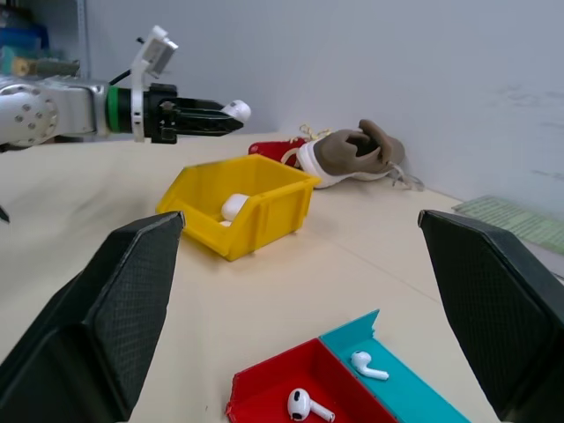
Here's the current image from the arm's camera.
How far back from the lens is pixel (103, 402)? 6.1 cm
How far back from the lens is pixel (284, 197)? 42.6 cm
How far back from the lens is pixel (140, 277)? 7.0 cm
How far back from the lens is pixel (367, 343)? 31.2 cm
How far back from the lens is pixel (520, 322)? 6.1 cm
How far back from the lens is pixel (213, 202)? 48.1 cm
